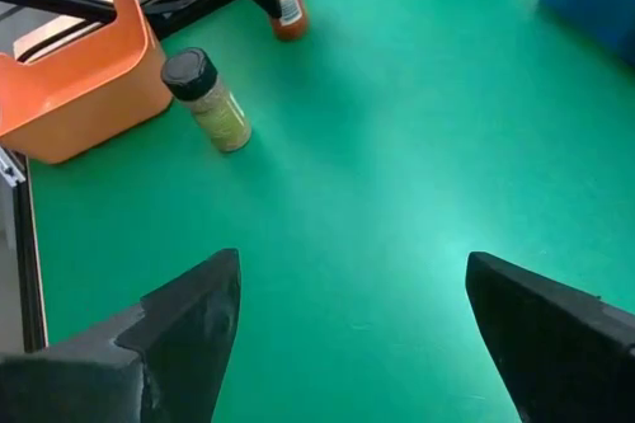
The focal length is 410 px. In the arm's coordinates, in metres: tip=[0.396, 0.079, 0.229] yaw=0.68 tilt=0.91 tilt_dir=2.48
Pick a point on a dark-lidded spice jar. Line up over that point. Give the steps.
Dark-lidded spice jar: pixel (189, 74)
Where the gripper would land: (417, 372)
Offset right in the picture ≈ -0.155 m
Offset up in the picture ≈ 0.224 m
Picture right, in the arm's axes = (cos(yaw), sin(yaw)) = (cos(0.68), sin(0.68)) = (0.778, 0.629)
Picture up, in the arm's axes = (-sin(yaw), cos(yaw)) = (-0.629, 0.778)
Move = offset right * picture right + offset up * picture up = -0.155 * (0.778, 0.629) + 0.224 * (-0.629, 0.778) = (-0.261, 0.077) m
Target = tip + move = (0.396, 0.079) + (-0.261, 0.077) = (0.135, 0.156) m
Length of the move = sqrt((-0.261)^2 + 0.077^2) = 0.272 m
Lined up already (within 0.02 m)? 0.272 >= 0.02, so no
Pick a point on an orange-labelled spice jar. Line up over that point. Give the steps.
Orange-labelled spice jar: pixel (291, 24)
Where the gripper would land: (417, 372)
Offset right in the picture ≈ -0.096 m
Offset up in the picture ≈ 0.367 m
Picture right, in the arm's axes = (cos(yaw), sin(yaw)) = (cos(0.68), sin(0.68)) = (0.778, 0.629)
Picture up, in the arm's axes = (-sin(yaw), cos(yaw)) = (-0.629, 0.778)
Move = offset right * picture right + offset up * picture up = -0.096 * (0.778, 0.629) + 0.367 * (-0.629, 0.778) = (-0.306, 0.225) m
Target = tip + move = (0.396, 0.079) + (-0.306, 0.225) = (0.090, 0.304) m
Length of the move = sqrt((-0.306)^2 + 0.225^2) = 0.380 m
Lined up already (within 0.02 m)? 0.380 >= 0.02, so no
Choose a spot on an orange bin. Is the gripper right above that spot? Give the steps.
Orange bin: pixel (88, 99)
Where the gripper would land: (417, 372)
Offset right in the picture ≈ -0.294 m
Offset up in the picture ≈ 0.254 m
Picture right, in the arm's axes = (cos(yaw), sin(yaw)) = (cos(0.68), sin(0.68)) = (0.778, 0.629)
Picture up, in the arm's axes = (-sin(yaw), cos(yaw)) = (-0.629, 0.778)
Move = offset right * picture right + offset up * picture up = -0.294 * (0.778, 0.629) + 0.254 * (-0.629, 0.778) = (-0.388, 0.013) m
Target = tip + move = (0.396, 0.079) + (-0.388, 0.013) = (0.008, 0.092) m
Length of the move = sqrt((-0.388)^2 + 0.013^2) = 0.388 m
Lined up (within 0.02 m)? 0.388 >= 0.02, so no
